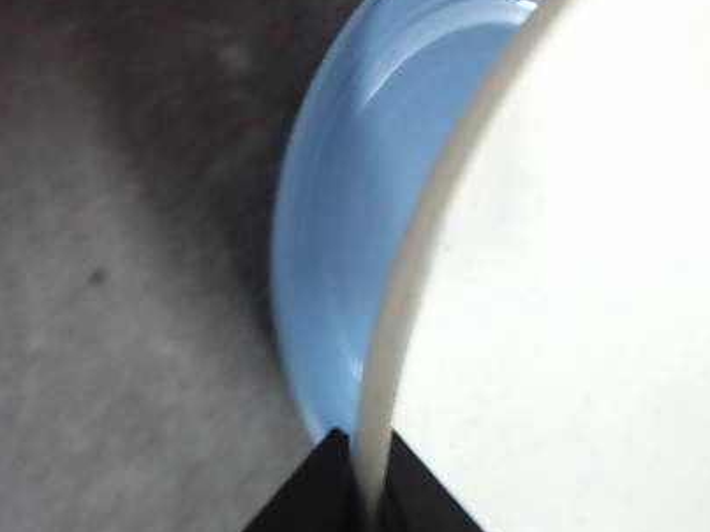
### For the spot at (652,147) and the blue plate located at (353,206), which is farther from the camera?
I think the blue plate located at (353,206).

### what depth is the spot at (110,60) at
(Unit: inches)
Somewhere near 8.1 in.

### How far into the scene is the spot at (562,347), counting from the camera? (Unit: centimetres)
I'd say 16.4 cm.

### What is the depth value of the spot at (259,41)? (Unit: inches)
Somewhere near 8.9 in.

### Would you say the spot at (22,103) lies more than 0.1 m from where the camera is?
yes

